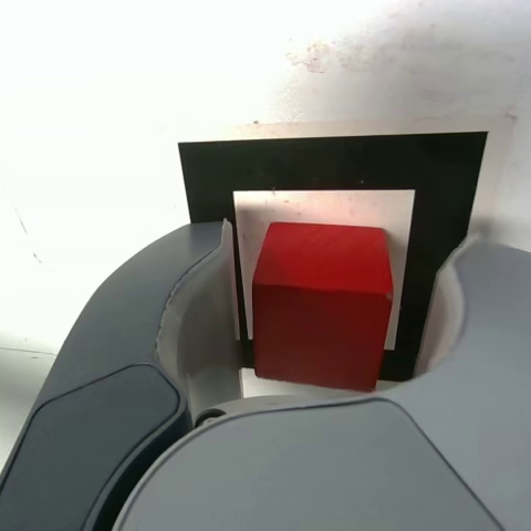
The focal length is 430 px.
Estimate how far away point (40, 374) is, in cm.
24.4
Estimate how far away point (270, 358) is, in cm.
14.0
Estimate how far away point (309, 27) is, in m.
0.123
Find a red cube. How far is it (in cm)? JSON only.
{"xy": [322, 282], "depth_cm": 12.5}
